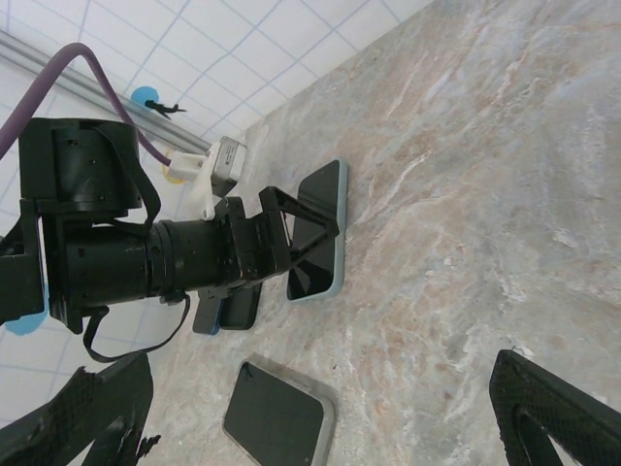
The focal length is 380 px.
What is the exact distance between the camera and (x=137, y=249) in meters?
0.258

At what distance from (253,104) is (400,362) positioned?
0.516 metres

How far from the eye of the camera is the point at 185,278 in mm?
278

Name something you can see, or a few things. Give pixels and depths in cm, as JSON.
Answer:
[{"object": "grey-cased phone", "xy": [277, 419], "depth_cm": 32.5}]

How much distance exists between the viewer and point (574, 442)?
0.213ft

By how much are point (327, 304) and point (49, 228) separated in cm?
22.1

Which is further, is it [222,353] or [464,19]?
[222,353]

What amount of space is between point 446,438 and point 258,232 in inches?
7.26

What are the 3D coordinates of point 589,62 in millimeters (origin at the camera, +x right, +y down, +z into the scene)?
(178, -110, 242)

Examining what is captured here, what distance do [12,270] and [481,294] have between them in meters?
0.269

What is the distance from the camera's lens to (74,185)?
23.3cm

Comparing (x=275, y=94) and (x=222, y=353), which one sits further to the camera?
(x=275, y=94)

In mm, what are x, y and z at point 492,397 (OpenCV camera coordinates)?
(45, 41, 94)

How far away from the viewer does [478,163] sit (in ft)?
0.915

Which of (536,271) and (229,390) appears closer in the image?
(536,271)

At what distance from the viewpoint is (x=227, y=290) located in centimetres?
31.3

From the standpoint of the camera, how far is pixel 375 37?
0.476 metres

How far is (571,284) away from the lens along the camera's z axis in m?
0.204
